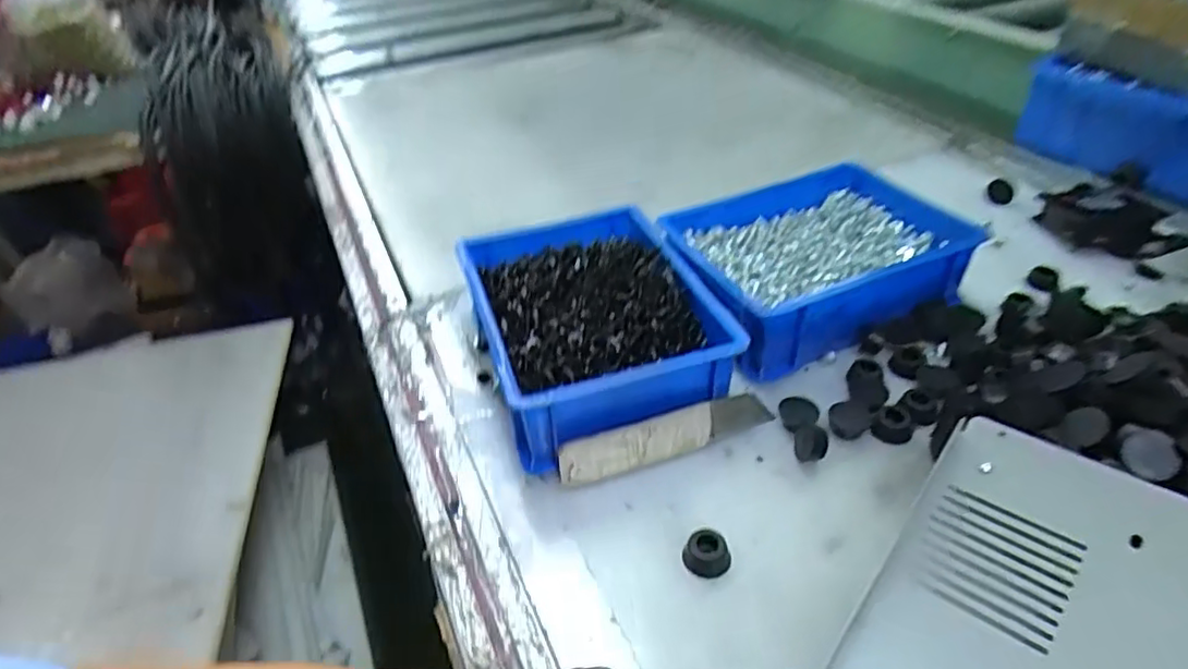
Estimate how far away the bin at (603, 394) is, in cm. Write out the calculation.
Edge pixels: (501, 397), (740, 323)
Actual size parallel to the image plane ≈ 17.3 cm
Apparent size = √((740 − 501)² + (397 − 323)²) = 250 px
Focal length ≈ 680 px
Distance from the camera = focal length × actual size ÷ apparent size = 680 × 17.3 ÷ 250 = 47.1 cm
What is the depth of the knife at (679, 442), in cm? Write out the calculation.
Edge pixels: (558, 469), (767, 407)
Actual size parallel to the image plane ≈ 13.2 cm
Apparent size = √((767 − 558)² + (469 − 407)²) = 218 px
Distance from the camera = focal length × actual size ÷ apparent size = 680 × 13.2 ÷ 218 = 41.2 cm
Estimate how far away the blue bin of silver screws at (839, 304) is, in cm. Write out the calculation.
Edge pixels: (748, 346), (988, 235)
Actual size parallel to the image plane ≈ 20.2 cm
Apparent size = √((988 − 748)² + (346 − 235)²) = 264 px
Distance from the camera = focal length × actual size ÷ apparent size = 680 × 20.2 ÷ 264 = 52.0 cm
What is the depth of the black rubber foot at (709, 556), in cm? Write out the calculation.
Edge pixels: (706, 528), (706, 579)
Actual size parallel to the image plane ≈ 2.6 cm
Apparent size = 579 − 528 = 51 px
Distance from the camera = focal length × actual size ÷ apparent size = 680 × 2.6 ÷ 51 = 34.7 cm
